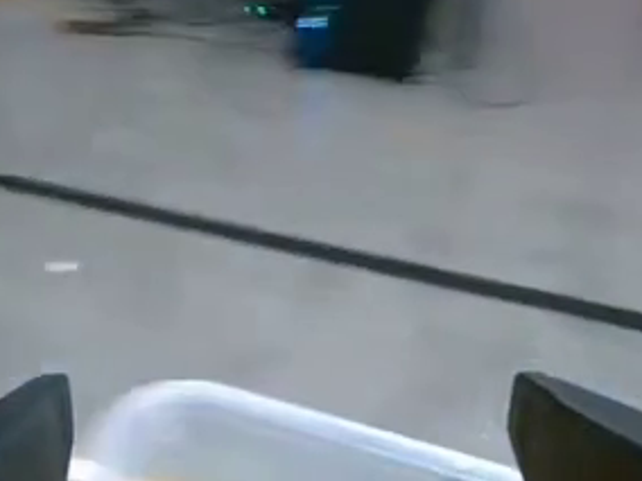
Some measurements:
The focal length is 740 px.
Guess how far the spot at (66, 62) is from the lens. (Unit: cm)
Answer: Approximately 277.0 centimetres.
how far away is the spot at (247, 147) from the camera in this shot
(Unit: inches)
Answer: 93.9 inches from the camera.
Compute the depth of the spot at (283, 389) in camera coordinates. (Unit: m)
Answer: Somewhere near 1.595 metres.
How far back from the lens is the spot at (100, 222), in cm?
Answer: The spot at (100, 222) sits about 200.8 centimetres away.
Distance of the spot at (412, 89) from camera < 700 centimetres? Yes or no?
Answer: Yes
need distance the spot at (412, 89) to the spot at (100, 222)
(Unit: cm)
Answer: Looks like 133.7 centimetres.
